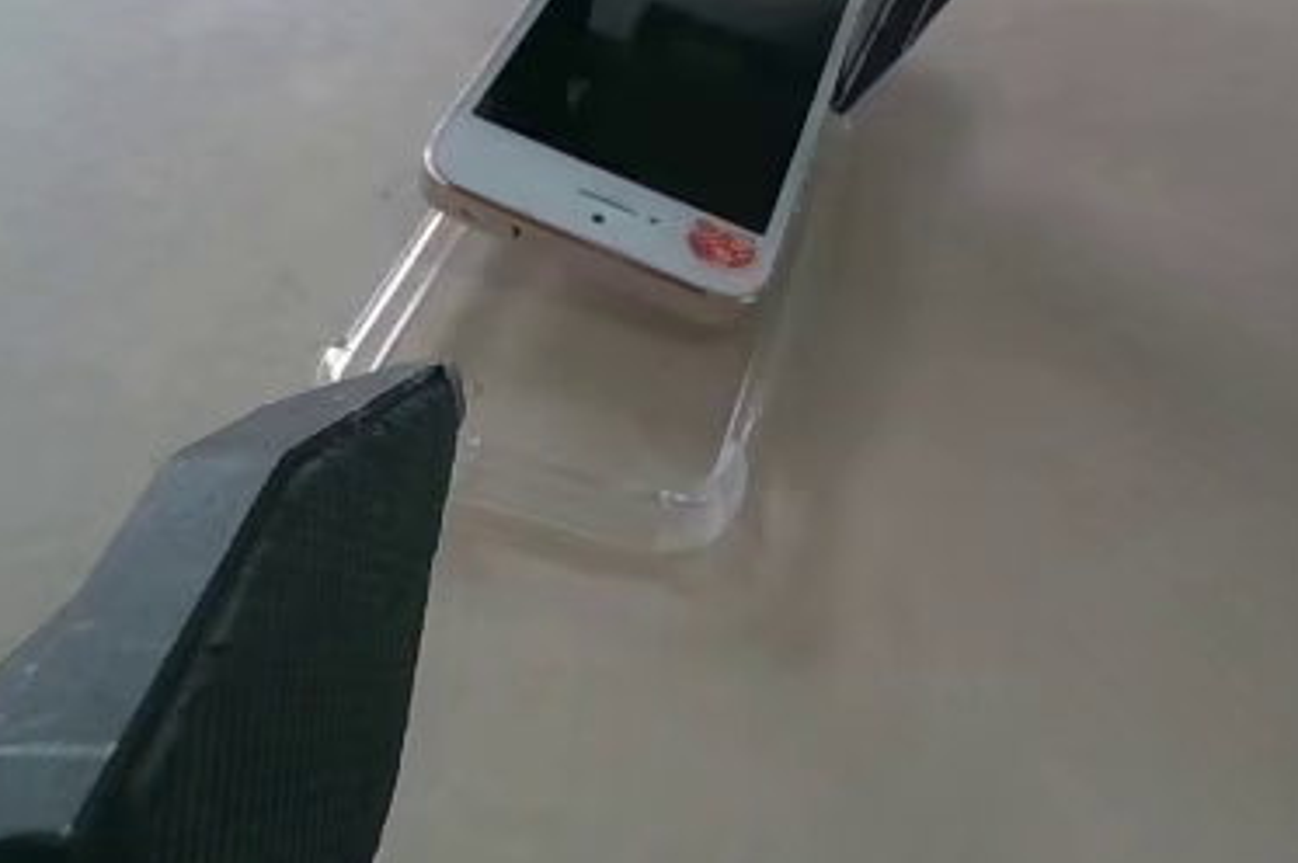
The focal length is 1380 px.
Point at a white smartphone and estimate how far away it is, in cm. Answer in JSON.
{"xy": [635, 130], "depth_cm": 22.2}
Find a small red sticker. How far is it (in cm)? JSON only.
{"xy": [722, 245], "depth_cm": 20.7}
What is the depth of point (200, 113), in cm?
21.8
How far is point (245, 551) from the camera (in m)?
0.07
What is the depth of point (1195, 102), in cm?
28.8
